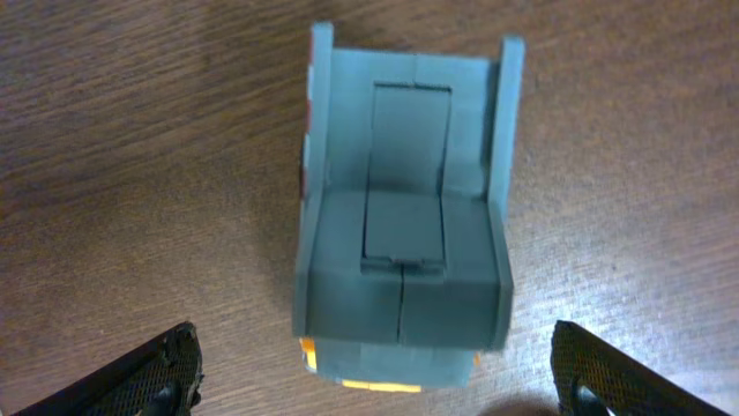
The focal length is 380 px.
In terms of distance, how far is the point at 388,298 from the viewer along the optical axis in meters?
0.075

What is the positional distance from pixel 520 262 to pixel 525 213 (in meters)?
0.021

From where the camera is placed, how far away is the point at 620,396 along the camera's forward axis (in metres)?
0.070

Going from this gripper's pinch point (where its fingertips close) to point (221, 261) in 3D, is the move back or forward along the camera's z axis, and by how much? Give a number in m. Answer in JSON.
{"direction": "forward", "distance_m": 0.060}

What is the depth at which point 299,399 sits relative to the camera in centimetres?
16.1

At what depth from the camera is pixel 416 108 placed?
8.6cm

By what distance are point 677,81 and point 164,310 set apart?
227mm

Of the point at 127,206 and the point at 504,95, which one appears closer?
the point at 504,95

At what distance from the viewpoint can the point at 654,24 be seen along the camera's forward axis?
14.3cm

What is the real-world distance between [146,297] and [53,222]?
48 mm

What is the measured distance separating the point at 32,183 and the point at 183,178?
62mm

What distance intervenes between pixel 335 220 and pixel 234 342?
105mm

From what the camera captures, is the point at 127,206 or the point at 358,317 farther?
the point at 127,206

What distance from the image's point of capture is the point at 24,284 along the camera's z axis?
0.156 meters

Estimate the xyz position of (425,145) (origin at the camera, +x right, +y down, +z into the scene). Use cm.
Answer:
(1.4, -1.4, 8.7)

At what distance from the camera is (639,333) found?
0.156m

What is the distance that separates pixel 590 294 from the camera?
0.155 m

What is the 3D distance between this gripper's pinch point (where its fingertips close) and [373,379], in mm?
9

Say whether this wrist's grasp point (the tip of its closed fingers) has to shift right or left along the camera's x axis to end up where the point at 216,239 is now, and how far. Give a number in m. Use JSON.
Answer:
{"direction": "left", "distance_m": 0.061}

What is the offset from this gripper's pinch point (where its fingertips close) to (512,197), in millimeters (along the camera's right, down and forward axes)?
(59, -39, 56)

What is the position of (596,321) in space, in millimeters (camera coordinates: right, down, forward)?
(97, 48, 156)

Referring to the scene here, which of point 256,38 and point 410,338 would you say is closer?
point 410,338

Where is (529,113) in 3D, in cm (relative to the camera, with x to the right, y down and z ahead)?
(6.4, -3.7, 14.7)

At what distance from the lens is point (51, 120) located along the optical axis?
0.149 m
